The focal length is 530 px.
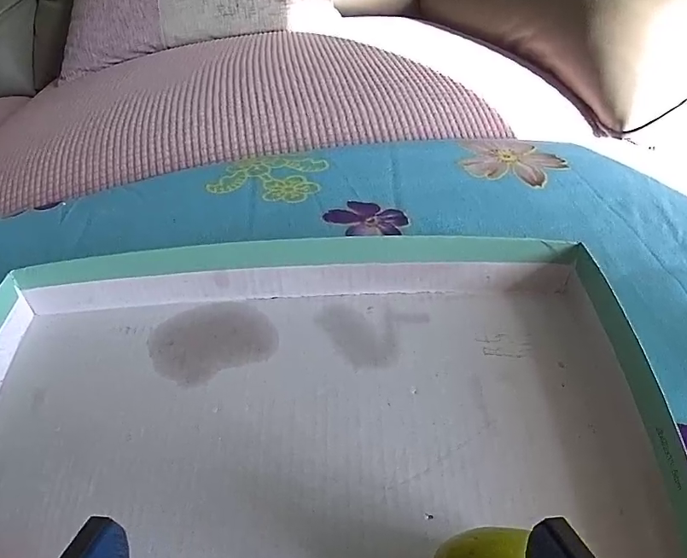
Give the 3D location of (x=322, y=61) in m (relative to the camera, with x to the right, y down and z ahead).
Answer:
(-0.020, -0.232, 0.521)

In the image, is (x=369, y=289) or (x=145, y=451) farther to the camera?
(x=369, y=289)

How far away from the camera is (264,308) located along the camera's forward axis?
24.5 cm

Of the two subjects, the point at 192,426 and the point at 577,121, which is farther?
the point at 577,121

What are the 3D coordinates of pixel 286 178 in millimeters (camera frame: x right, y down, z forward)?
(-38, -68, 347)

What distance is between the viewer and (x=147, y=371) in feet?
0.715

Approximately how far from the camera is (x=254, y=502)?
0.169 metres

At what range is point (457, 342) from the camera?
225 mm

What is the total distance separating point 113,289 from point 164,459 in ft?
0.333

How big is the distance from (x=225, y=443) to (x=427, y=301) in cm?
11.5

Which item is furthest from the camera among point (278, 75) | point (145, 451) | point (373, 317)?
point (278, 75)

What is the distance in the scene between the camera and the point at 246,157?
0.416 meters

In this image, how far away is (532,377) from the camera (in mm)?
209

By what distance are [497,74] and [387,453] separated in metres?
0.455

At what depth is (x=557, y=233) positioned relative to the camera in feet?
0.962

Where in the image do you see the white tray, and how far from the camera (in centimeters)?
[11,312], 23.3 centimeters

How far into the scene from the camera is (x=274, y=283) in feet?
0.812

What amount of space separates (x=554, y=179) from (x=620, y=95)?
19.9cm
